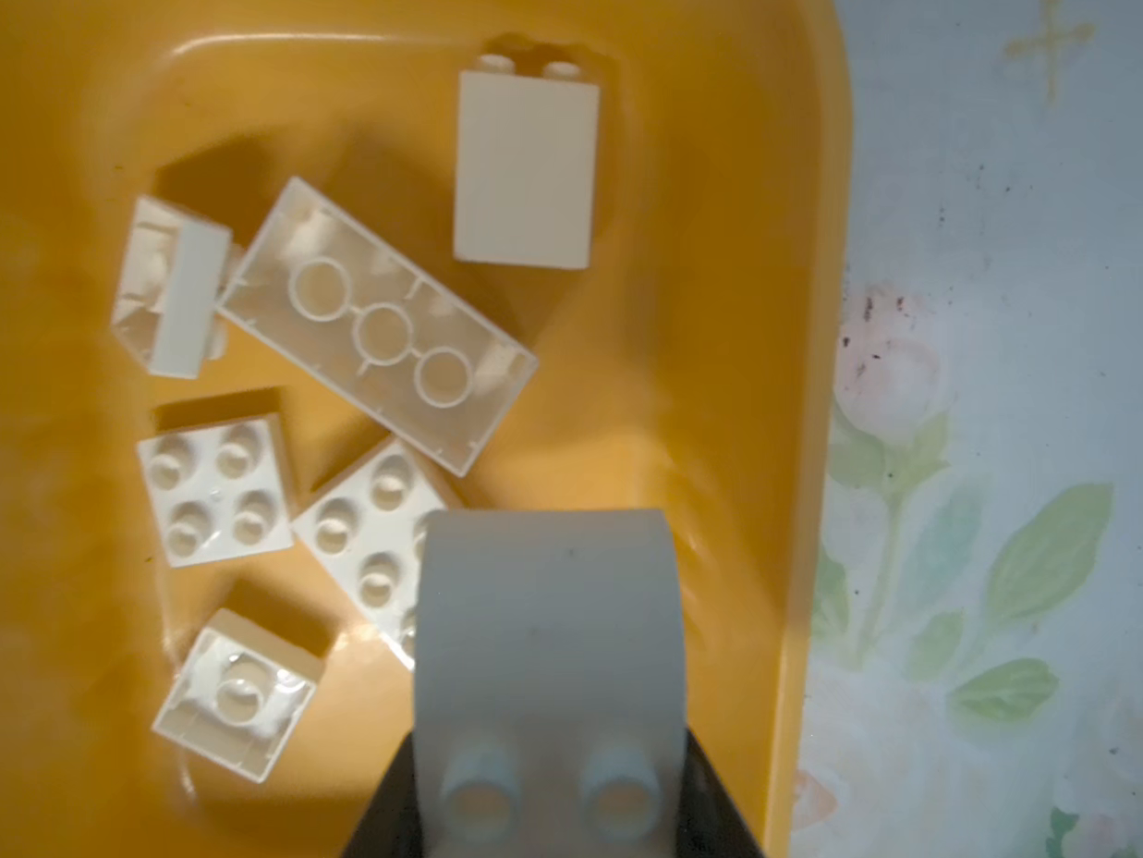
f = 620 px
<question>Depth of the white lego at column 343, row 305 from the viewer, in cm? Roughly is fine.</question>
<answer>about 14cm</answer>
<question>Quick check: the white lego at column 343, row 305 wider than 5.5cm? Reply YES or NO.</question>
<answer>NO</answer>
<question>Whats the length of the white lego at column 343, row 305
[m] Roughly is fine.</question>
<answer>about 0.06m</answer>
